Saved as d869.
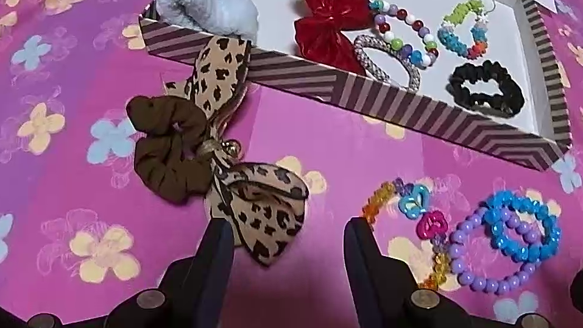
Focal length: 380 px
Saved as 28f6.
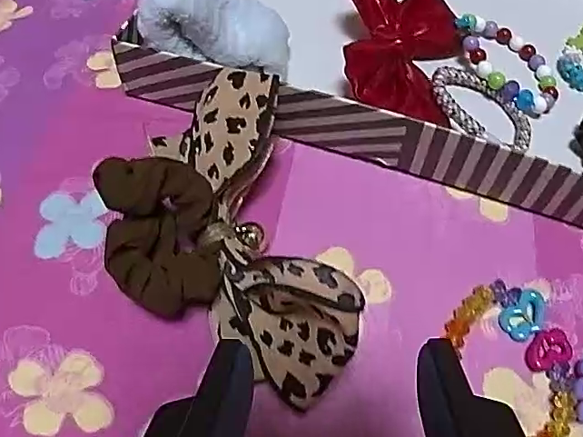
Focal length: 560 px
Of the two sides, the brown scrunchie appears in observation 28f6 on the left.
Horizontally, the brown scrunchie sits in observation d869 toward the left.
